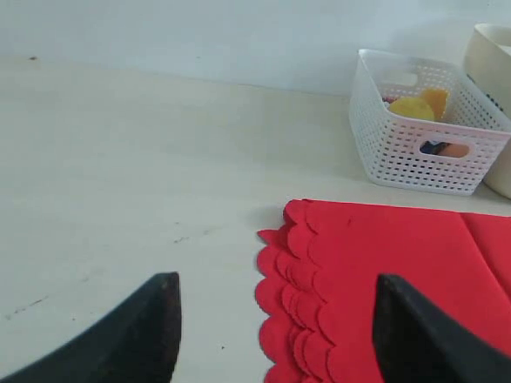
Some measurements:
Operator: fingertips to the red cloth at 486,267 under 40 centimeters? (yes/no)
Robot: Yes.
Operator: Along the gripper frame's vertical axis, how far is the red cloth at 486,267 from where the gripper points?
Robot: 13.3 centimeters down.
